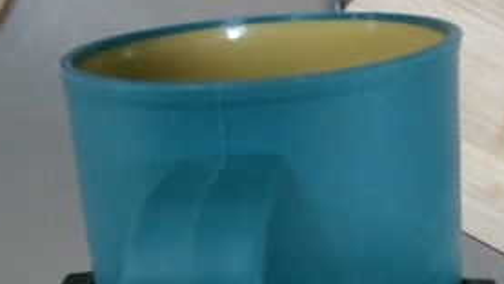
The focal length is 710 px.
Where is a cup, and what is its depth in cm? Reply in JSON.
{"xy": [266, 157], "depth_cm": 10.8}
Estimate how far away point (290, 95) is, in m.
0.107
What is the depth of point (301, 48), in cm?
16.1
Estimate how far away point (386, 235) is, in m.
0.116
